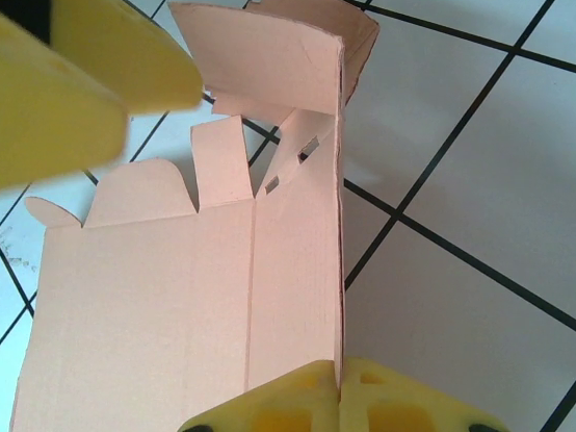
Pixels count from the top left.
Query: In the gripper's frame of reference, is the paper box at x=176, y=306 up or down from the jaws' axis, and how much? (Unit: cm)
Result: Go 6.9 cm down.
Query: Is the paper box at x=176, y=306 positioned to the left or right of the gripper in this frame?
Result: For the paper box at x=176, y=306, it's left.
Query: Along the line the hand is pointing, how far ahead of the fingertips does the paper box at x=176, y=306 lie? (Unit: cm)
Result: Roughly 11.9 cm ahead of the tips.
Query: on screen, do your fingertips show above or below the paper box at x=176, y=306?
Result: The fingertips appear below the paper box at x=176, y=306 in the 2D image.
